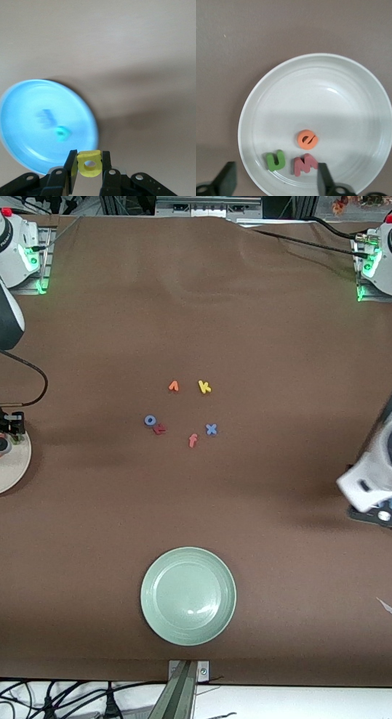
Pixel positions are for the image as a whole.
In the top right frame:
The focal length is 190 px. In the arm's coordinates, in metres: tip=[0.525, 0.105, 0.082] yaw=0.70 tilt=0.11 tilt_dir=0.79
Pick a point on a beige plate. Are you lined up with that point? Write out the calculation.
Beige plate: at (327, 103)
Where the gripper would land: (274, 142)
Gap right in the image ≈ 0.070 m
Gap up in the image ≈ 0.050 m
Image right, in the arm's axes = (cos(yaw), sin(yaw)) = (cos(0.70), sin(0.70)) = (0.765, 0.644)
Image up, in the arm's axes = (-sin(yaw), cos(yaw)) = (-0.644, 0.765)
Move = gap right × image right + gap up × image up = 0.070 × (0.765, 0.644) + 0.050 × (-0.644, 0.765) = (0.021, 0.083) m
Target = tip + move = (0.525, 0.105) + (0.021, 0.083) = (0.546, 0.188) m
Length of the move = √(0.021² + 0.083²) = 0.086 m
Lined up (within 0.02 m)? 0.086 ≥ 0.02, so no
